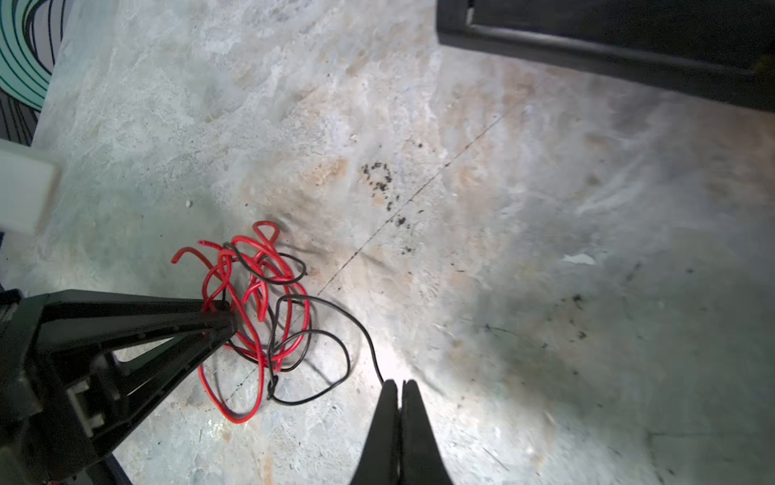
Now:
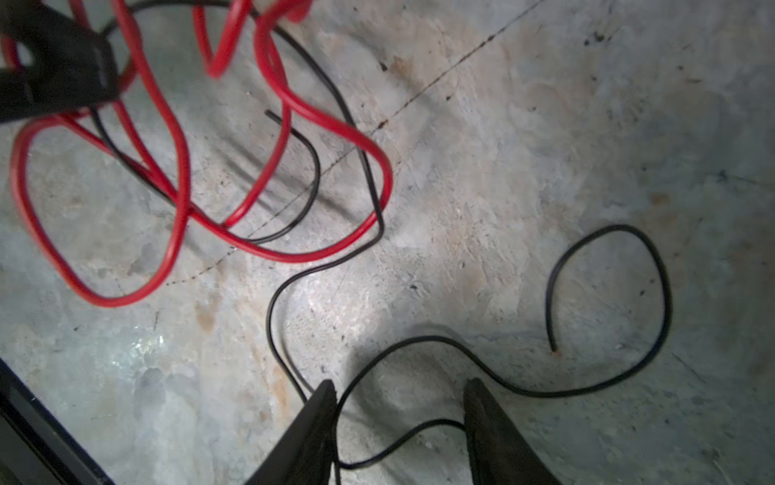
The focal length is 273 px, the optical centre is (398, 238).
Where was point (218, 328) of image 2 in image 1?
[233, 439]
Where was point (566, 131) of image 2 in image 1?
[400, 306]
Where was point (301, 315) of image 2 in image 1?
[276, 429]
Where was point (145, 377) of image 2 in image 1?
[195, 475]
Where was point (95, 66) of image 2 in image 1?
moved
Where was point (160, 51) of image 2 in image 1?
[199, 271]
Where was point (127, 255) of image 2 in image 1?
[185, 393]
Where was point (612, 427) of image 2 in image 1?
out of view
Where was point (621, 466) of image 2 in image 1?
out of view
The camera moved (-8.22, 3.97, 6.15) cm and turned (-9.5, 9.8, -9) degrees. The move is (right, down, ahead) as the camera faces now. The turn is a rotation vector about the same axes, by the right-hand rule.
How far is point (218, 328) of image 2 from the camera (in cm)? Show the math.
In image 1: (233, 439)
Lens distortion: small, but non-square pixels can throw off triangulation
Depth ~ 11.6 cm
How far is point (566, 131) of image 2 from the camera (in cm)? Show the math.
In image 1: (400, 306)
Lens distortion: small
Corrected for the turn = (400, 306) rotated by (9.5, -9.8, 9) degrees = (346, 256)
Parallax in x = 346 - 566 = -220 px
Pixels from centre = 346 - 398 = -52 px
Depth = (focal length * move right - pixels from centre * move ahead) / parallax = (273 * (-8.22) - (-52) * 6.15) / (-220) = (-2244.06 - (-319.8)) / (-220) = -1924.26 / (-220) = 8.7 cm
